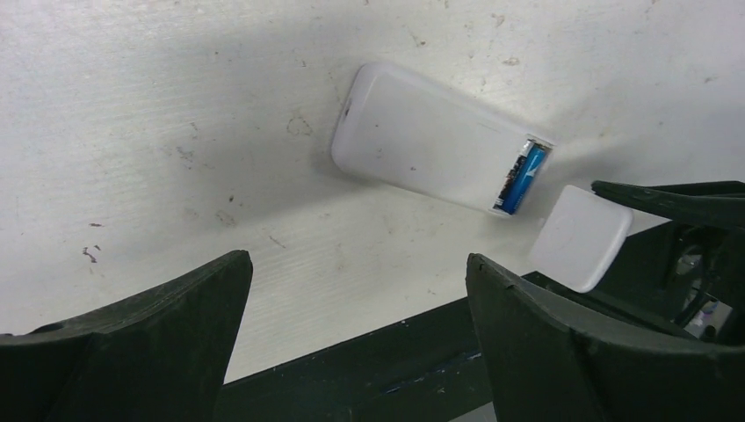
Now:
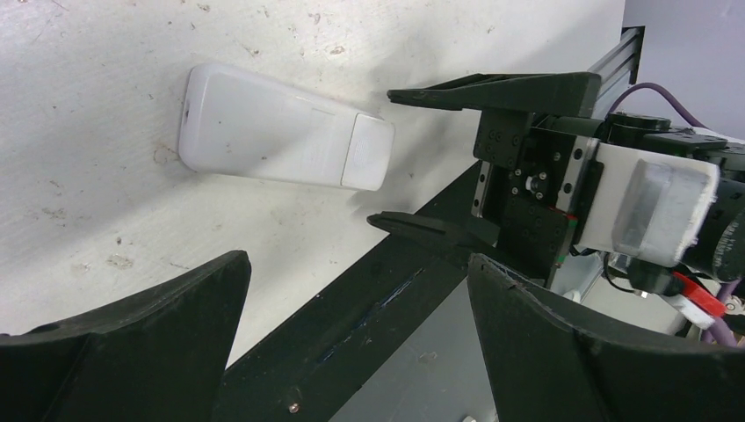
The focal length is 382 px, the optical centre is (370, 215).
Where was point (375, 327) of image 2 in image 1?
[453, 379]
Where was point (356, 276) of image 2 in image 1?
[450, 316]
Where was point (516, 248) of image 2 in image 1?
hidden
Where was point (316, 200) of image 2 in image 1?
[435, 220]
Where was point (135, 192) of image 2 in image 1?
[260, 156]
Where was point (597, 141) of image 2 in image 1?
moved
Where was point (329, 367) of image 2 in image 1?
[390, 402]
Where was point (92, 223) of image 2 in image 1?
[213, 174]
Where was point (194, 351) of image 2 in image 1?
on the gripper
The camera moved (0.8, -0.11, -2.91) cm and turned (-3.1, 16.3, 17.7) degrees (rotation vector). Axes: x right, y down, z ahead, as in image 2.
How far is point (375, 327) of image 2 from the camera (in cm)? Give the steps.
Match in image 1: (453, 379)
Lens distortion: small
With the camera's turn undone = (453, 379) rotated by (3.1, -16.3, -17.7) degrees = (384, 335)
Disparity in x = 384 - 375 = 9 px, too small to triangulate
Depth by eye ≈ 35.5 cm
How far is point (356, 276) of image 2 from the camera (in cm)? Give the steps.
Match in image 1: (450, 316)
Lens distortion: small
With the camera's turn undone = (450, 316) rotated by (3.1, -16.3, -17.7) degrees = (364, 280)
Disparity in x = 364 - 356 = 8 px, too small to triangulate
Depth by eye ≈ 31.9 cm
